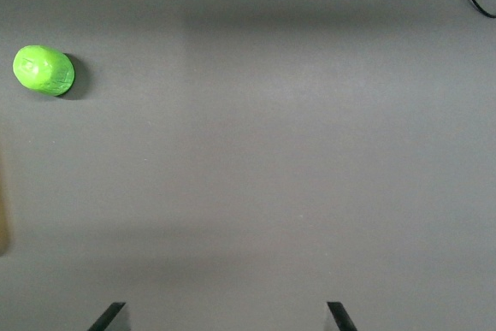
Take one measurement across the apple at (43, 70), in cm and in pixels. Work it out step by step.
Real span ≈ 7.1 cm
Opposite edges: (37, 91), (51, 48)
Span in pixels = √((51 - 37)² + (91 - 48)²) = 45 px
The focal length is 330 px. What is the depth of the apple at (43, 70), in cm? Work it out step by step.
Distance from the camera = focal length · real span / span in pixels = 330 · 7.1 / 45 = 52.1 cm
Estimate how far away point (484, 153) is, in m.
0.568
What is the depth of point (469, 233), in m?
0.594
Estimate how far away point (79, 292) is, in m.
0.627
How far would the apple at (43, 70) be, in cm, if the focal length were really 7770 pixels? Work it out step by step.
Distance from the camera = focal length · real span / span in pixels = 7770 · 7.1 / 45 = 1225.9 cm
